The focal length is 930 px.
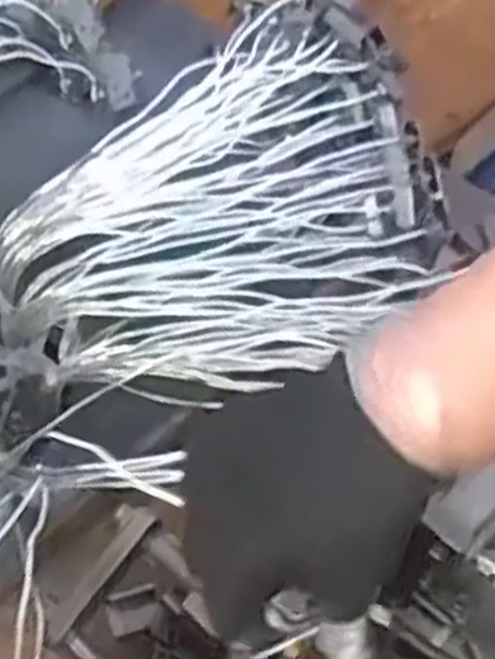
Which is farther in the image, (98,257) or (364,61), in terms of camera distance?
(364,61)

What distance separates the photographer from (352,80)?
2.280 ft

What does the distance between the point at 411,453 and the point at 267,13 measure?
522 mm

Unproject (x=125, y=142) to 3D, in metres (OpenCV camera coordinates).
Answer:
(-0.088, -0.133, 0.673)

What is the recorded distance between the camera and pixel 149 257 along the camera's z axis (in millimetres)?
615

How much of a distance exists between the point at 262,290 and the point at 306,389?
72mm

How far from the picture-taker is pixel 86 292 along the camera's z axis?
1.972 feet

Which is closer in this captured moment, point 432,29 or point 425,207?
point 425,207

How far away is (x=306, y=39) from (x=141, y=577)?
0.41m

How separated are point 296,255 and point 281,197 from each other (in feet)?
0.16

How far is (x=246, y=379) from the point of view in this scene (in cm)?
58.8

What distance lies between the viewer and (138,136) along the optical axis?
0.68m

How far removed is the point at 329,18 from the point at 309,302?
0.23m

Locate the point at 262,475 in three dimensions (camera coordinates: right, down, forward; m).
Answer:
(0.009, 0.092, 0.577)

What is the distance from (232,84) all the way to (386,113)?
0.368 ft

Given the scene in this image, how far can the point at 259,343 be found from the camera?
59.5 cm

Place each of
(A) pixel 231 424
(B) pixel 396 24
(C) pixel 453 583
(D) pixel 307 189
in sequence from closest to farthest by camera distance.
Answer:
1. (C) pixel 453 583
2. (A) pixel 231 424
3. (D) pixel 307 189
4. (B) pixel 396 24

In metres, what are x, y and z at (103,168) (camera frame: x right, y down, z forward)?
(-0.102, -0.113, 0.661)

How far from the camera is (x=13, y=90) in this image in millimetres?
830

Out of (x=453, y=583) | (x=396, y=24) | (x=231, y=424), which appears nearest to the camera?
(x=453, y=583)

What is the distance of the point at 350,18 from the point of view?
0.69 metres

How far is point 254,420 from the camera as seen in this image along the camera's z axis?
0.58 metres

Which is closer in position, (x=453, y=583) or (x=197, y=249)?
(x=453, y=583)
